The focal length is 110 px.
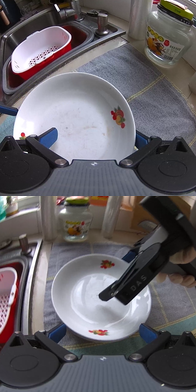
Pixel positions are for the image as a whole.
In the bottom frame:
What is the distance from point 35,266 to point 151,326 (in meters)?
0.31

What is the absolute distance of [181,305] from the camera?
0.844 feet

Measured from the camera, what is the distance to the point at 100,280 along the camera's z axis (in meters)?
0.24

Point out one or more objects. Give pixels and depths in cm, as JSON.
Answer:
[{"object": "grey cloth", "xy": [68, 252], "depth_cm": 30.3}, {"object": "white deep plate", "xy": [89, 292], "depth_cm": 22.0}]

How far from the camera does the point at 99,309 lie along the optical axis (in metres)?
0.20

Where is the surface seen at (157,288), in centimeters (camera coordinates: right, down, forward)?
(16.2, -1.6, 27.6)

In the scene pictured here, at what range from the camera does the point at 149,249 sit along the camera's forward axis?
12.3cm

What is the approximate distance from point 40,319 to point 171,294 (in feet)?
1.10

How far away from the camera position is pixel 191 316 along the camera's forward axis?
0.24 metres

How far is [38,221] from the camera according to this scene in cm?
32.4

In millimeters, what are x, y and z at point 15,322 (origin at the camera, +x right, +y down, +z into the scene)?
(-168, 56, 179)

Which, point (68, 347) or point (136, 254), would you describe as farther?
point (136, 254)

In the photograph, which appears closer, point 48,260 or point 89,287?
point 89,287

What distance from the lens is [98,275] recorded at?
242 millimetres

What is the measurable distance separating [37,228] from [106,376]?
49.4cm

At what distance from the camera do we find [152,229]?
36.2cm

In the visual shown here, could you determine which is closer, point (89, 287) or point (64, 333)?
point (64, 333)
